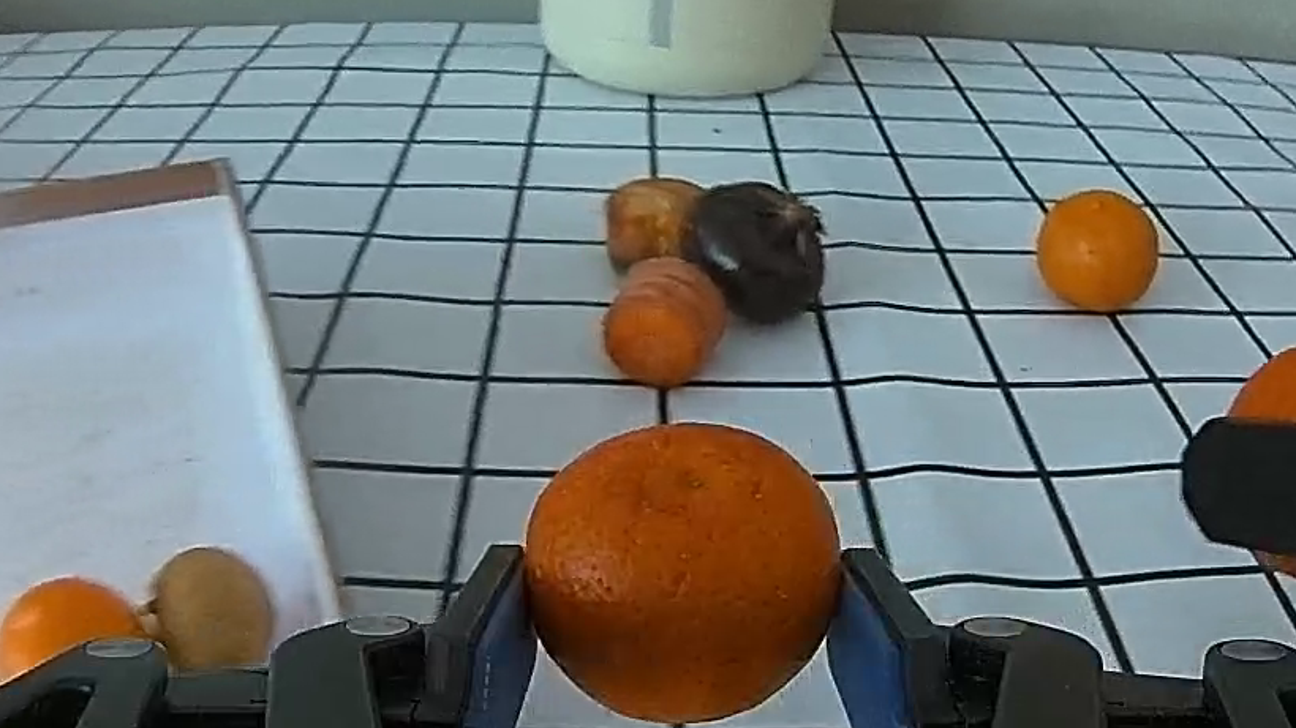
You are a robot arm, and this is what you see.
Suppose the picture is drawn on a screen starting at its top row. Which shows up first, the dark fruit at (x=764, y=251) or the orange at (x=681, y=567)?
The dark fruit.

Someone says the orange at (x=681, y=567) is nearer to the camera than the dark fruit at (x=764, y=251). Are they right?
Yes.

To drag a selection box from the center of the orange at (x=681, y=567) to the center of the dark fruit at (x=764, y=251) in top-origin pixel coordinates, would the y displacement be positive or negative?
Negative.

